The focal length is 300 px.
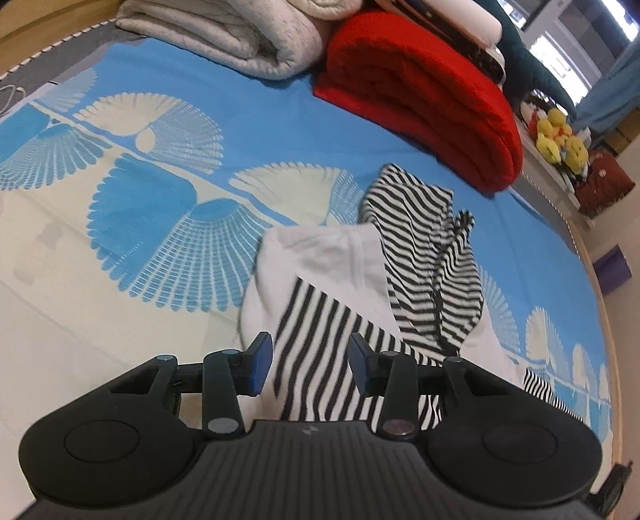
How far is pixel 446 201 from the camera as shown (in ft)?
1.56

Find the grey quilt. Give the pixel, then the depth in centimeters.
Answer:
(240, 44), 48.4 centimeters

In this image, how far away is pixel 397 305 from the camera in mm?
369

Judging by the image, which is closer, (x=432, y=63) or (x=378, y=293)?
(x=378, y=293)

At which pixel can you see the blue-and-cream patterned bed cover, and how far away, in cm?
(152, 208), 29.8 cm

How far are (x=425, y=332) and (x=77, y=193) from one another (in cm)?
47.4

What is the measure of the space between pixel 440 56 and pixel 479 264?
436 millimetres

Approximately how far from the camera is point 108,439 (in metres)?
0.05

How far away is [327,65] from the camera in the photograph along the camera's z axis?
52.5 centimetres

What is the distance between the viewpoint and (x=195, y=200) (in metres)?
0.33

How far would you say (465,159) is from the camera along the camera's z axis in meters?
0.64

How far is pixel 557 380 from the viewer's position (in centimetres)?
47.1

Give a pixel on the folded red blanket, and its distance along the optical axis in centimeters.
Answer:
(420, 92), 51.9 centimeters

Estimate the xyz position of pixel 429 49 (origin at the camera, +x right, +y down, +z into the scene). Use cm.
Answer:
(23.5, -43.8, 45.0)

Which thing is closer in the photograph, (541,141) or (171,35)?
(171,35)

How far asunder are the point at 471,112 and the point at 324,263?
1.628 ft

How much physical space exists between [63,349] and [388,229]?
42.8 cm

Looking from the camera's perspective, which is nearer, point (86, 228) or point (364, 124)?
point (86, 228)

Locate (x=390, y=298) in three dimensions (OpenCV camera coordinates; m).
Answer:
(0.098, 0.040, 0.369)

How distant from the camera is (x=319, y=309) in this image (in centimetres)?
32.3
